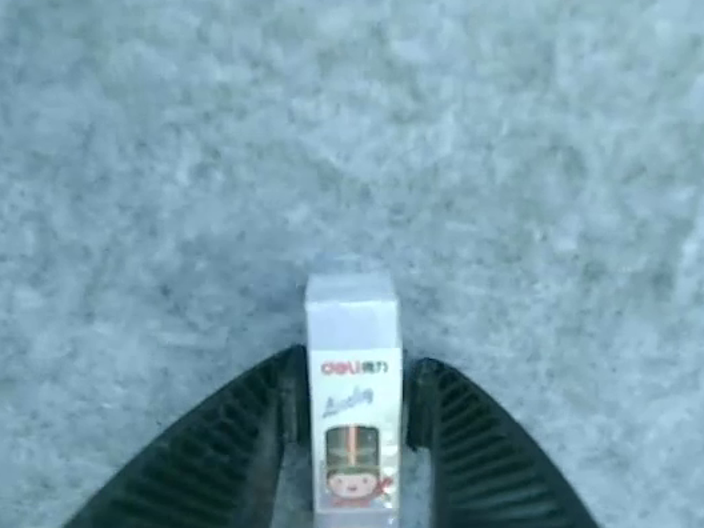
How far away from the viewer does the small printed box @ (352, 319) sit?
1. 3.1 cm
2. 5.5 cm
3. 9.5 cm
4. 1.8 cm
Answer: 3
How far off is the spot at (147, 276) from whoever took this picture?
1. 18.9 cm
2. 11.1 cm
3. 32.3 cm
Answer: 2
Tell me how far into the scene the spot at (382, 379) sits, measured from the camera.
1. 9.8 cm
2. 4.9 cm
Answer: 1
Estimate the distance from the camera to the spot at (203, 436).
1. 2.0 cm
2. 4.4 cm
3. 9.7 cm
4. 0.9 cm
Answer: 3
